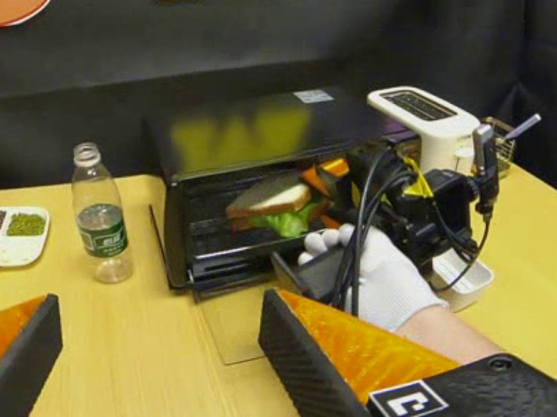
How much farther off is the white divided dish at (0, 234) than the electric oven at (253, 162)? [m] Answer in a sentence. From the camera, the white divided dish at (0, 234) is more distant than the electric oven at (253, 162) by 0.083 m.
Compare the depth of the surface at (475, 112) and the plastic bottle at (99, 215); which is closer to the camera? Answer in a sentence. Of the surface at (475, 112) and the plastic bottle at (99, 215), the camera is closer to the plastic bottle at (99, 215).
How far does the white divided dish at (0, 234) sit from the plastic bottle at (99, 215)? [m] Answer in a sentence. Measured point to point, the plastic bottle at (99, 215) and the white divided dish at (0, 234) are 0.213 m apart.
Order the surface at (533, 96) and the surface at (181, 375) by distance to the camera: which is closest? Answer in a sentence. In the depth comparison of the surface at (533, 96) and the surface at (181, 375), the closer one is the surface at (181, 375).
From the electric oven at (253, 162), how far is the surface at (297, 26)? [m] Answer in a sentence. In the real scene, the electric oven at (253, 162) and the surface at (297, 26) are separated by 0.503 m, point to point.
